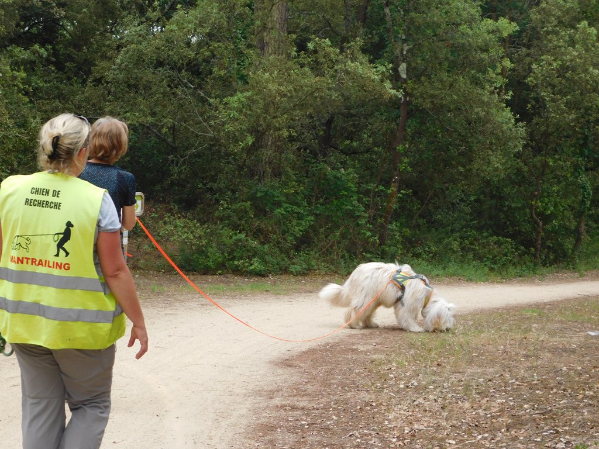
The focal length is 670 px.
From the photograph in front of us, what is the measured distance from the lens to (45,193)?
9.74 feet

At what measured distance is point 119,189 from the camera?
4207mm

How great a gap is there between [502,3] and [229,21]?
11.9m

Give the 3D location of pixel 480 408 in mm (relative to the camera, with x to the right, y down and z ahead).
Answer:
(1533, 1563, 5660)

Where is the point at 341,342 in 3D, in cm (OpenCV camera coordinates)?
(54, 150, 853)

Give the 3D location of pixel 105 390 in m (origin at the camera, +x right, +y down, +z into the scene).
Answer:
(-0.92, 0.79, 3.17)

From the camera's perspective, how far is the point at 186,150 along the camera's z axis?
1834 centimetres

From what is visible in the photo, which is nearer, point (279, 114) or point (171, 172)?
point (279, 114)

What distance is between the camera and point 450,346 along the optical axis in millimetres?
8227

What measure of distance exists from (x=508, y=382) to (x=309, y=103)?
1102cm

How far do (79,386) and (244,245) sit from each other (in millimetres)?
13459

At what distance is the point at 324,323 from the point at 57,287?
7.29 m

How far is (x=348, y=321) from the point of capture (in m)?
9.42

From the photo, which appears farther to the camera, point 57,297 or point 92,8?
point 92,8

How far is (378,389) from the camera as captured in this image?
6.36m

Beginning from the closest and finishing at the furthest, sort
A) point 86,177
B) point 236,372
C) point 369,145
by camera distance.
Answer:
point 86,177, point 236,372, point 369,145

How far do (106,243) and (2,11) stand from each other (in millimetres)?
14516

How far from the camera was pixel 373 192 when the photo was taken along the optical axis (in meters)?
20.3

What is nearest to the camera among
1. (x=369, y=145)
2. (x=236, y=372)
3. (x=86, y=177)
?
(x=86, y=177)

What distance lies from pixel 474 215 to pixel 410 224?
2947mm

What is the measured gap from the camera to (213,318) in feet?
32.1

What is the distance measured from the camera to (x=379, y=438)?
16.5 ft
